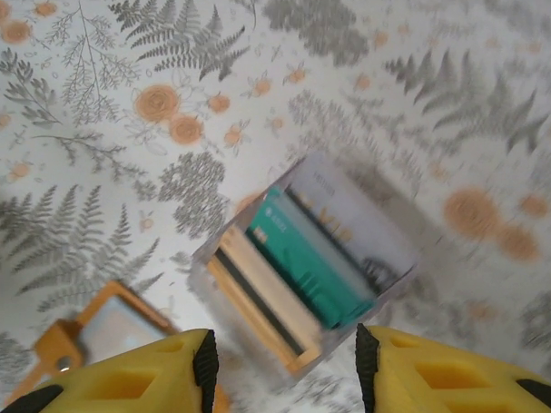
Compare the depth of point (x=299, y=372) and point (x=478, y=241). Which is farther?
(A) point (x=299, y=372)
(B) point (x=478, y=241)
B
Could you work out the distance between the teal card located at (x=309, y=255) and point (x=219, y=244)?
(A) 6.1 cm
(B) 3.6 cm
(C) 10.4 cm
(D) 2.1 cm
A
how far away is the orange-tan card located at (x=276, y=288) from the camera in this shot
(A) 14.8 cm
(B) 21.6 cm
B
Need depth of point (x=340, y=359) from the camera.
(A) 3.3 cm
(B) 6.5 cm
(C) 25.1 cm
(D) 12.8 cm
C
Depth of the teal card located at (x=309, y=255) from the viewer?
(A) 2.1 cm
(B) 21.6 cm
(C) 4.6 cm
(D) 9.9 cm
B
